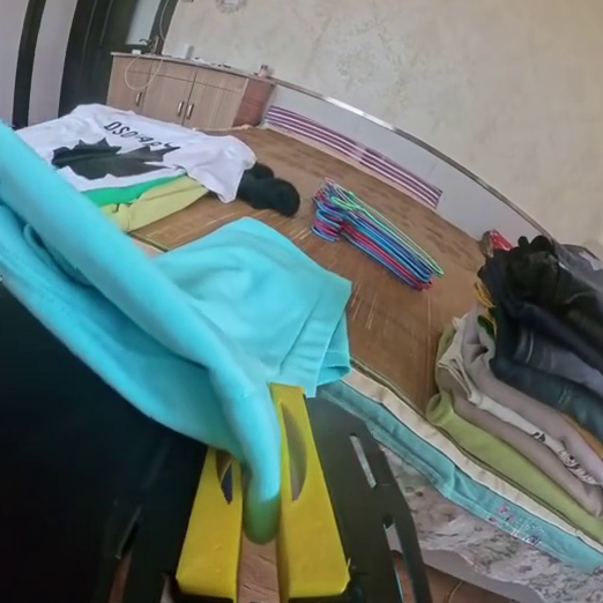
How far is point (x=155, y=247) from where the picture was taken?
59.0 cm
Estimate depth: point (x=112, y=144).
81.7 cm
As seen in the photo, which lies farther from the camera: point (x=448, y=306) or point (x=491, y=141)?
point (x=491, y=141)
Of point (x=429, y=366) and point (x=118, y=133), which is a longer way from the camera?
point (x=118, y=133)
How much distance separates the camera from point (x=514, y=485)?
52.8 cm
